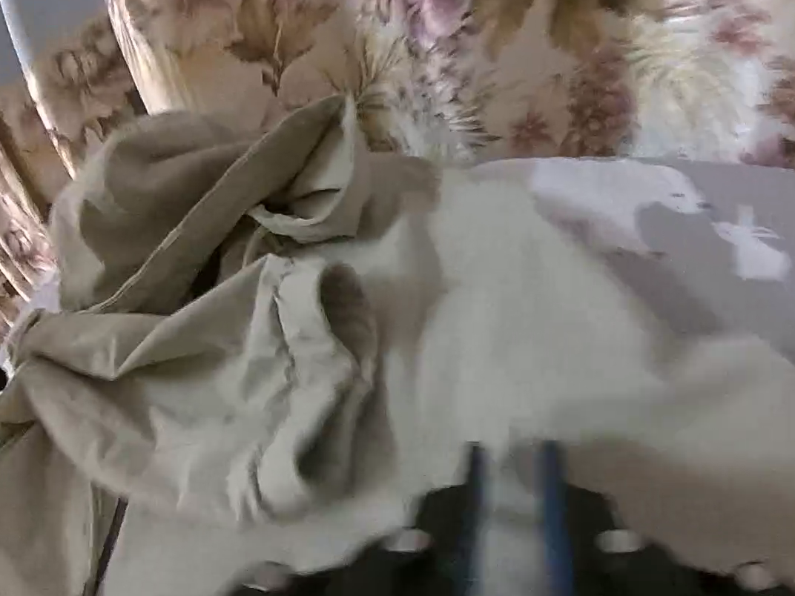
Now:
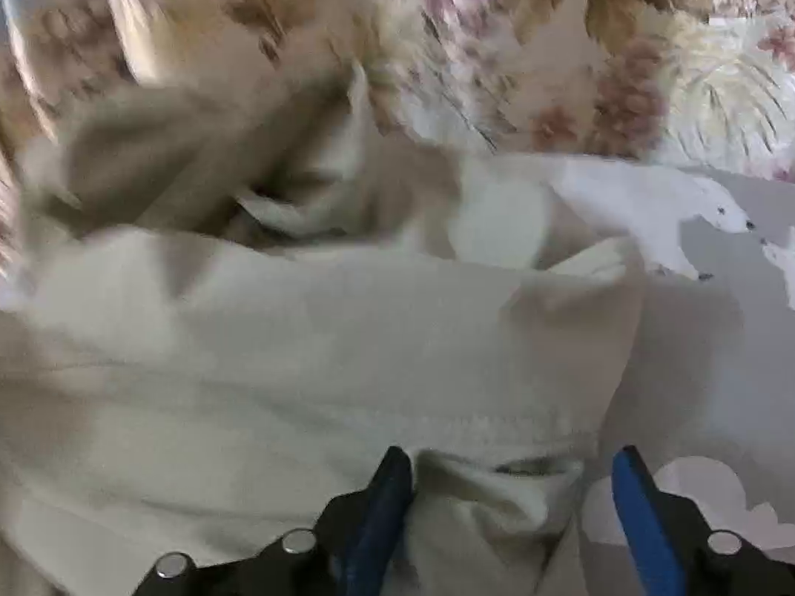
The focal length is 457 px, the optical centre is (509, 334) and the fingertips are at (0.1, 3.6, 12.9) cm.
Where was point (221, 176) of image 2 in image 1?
[239, 195]
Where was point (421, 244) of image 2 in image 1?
[409, 244]
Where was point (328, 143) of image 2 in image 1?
[330, 161]
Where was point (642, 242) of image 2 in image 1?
[602, 228]
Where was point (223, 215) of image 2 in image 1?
[242, 230]
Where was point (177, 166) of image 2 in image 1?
[203, 186]
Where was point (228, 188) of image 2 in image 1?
[245, 207]
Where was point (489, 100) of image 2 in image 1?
[468, 113]
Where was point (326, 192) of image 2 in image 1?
[328, 204]
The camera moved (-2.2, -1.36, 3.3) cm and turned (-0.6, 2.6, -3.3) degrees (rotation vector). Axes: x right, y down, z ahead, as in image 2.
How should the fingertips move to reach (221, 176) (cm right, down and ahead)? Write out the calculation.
In image 1: (239, 195)
Lens distortion: too large to triangulate
Depth: about 17.2 cm
Right of the camera: about -13.4 cm
Down from the camera: about -7.4 cm
From the fingertips = (right, down, depth) - fingertips = (-13.4, -7.4, 17.2) - (0.1, 3.6, 12.9) = (-13.5, -11.0, 4.3) cm
Between the fingers? no
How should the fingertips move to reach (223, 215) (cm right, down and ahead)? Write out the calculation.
In image 1: (242, 230)
Lens distortion: too large to triangulate
Depth: about 18.1 cm
Right of the camera: about -13.6 cm
Down from the camera: about -5.7 cm
From the fingertips = (right, down, depth) - fingertips = (-13.6, -5.7, 18.1) - (0.1, 3.6, 12.9) = (-13.7, -9.3, 5.2) cm
Between the fingers? no
